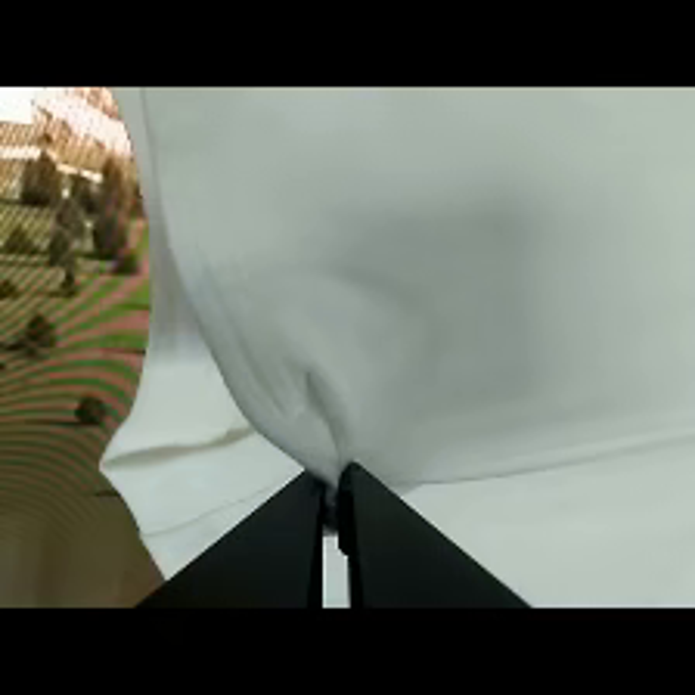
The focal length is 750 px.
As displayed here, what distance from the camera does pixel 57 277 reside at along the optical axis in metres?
0.210

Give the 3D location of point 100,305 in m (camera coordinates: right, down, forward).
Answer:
(-0.065, -0.016, 0.217)

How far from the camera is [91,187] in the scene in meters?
0.199

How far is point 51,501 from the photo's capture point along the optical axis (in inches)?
9.79

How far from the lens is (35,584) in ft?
0.874

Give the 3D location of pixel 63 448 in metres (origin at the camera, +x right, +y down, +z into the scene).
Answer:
(-0.084, 0.028, 0.239)

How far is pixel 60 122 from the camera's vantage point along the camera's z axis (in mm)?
189

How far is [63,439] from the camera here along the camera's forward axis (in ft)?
0.779

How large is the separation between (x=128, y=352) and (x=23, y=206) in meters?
0.052

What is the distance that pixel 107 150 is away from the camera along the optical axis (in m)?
0.195

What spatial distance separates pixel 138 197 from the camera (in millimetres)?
203

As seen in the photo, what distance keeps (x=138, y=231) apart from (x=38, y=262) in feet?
0.095

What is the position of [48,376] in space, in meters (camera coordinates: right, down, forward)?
(-0.083, 0.005, 0.225)

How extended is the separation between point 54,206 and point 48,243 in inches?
0.43

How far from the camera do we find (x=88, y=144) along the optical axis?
19.3cm

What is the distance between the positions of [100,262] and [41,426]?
2.34 inches

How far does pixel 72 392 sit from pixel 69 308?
0.094 feet
